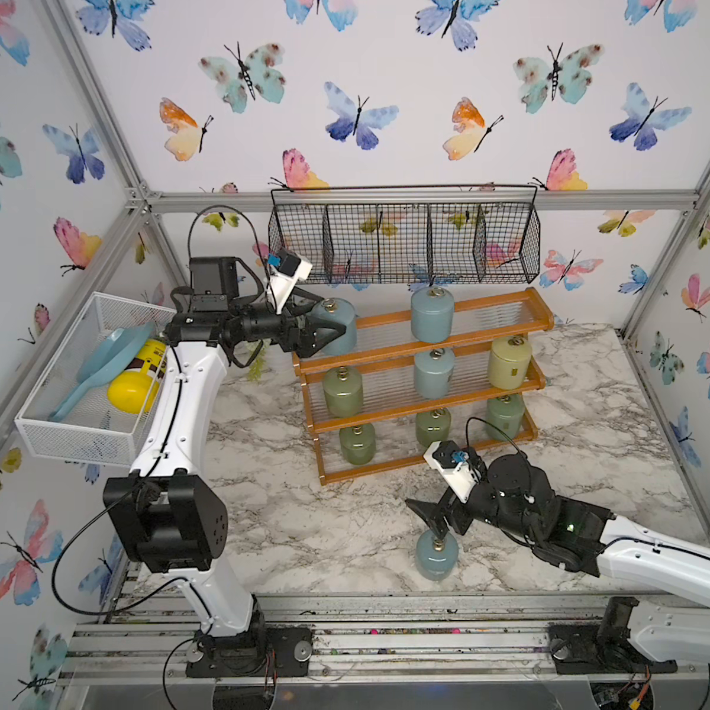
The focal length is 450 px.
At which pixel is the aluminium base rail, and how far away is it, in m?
(442, 638), 0.780 m
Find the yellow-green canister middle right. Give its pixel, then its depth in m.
(509, 362), 0.871 m
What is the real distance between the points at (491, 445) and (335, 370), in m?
0.402
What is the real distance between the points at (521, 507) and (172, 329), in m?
0.501
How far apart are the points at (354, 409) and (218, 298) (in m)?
0.341
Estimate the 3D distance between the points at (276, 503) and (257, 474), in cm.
8.4
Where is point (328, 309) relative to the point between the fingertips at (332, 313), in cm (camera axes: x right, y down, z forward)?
-0.7, -0.7, -0.5
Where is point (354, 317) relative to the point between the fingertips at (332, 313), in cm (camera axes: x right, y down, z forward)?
3.7, 0.6, -0.3
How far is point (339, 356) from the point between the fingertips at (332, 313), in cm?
8.0
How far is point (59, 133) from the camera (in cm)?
75.5
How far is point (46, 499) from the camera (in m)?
0.721
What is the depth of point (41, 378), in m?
0.627
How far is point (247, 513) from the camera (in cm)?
91.1
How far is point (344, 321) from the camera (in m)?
0.746
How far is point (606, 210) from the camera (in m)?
1.001
